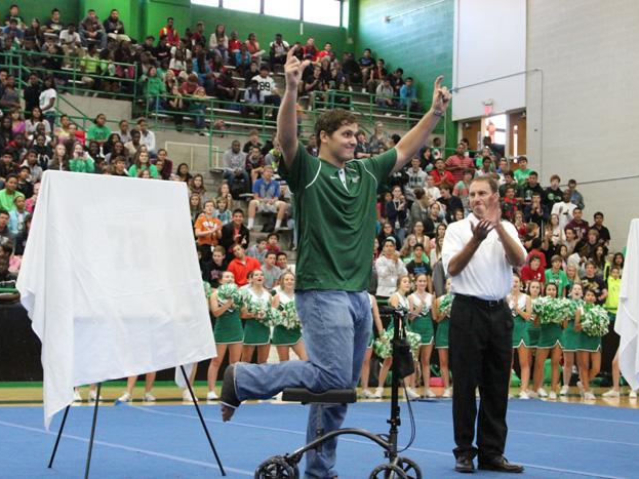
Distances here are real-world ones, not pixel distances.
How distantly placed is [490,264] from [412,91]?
2289 centimetres

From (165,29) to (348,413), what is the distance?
1734 cm

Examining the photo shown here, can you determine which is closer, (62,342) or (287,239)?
(62,342)

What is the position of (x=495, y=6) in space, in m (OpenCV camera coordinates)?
(4.86, -6.42, 27.88)

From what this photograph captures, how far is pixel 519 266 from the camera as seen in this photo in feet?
23.7

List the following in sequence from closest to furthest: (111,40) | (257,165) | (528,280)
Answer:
(528,280) → (257,165) → (111,40)

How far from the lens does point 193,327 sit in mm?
6756

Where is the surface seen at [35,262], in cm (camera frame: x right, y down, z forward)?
(-167, 13, 598)

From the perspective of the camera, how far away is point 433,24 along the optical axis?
1180 inches

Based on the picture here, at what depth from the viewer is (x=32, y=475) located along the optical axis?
6.36 meters

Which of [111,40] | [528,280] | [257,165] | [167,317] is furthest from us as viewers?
[111,40]

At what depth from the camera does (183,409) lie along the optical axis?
37.0ft

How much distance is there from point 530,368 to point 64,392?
36.4 ft

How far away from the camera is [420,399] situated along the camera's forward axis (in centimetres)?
1383

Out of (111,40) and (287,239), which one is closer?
(287,239)

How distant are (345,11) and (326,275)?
2816 centimetres

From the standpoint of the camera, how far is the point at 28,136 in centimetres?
1898

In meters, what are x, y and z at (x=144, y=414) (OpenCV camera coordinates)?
(-1.82, 1.82, 10.57)

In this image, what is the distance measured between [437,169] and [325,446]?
18302 mm

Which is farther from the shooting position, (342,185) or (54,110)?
(54,110)

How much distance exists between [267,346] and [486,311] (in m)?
6.72

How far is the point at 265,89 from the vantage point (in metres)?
25.9

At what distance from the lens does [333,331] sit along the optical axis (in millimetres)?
5296
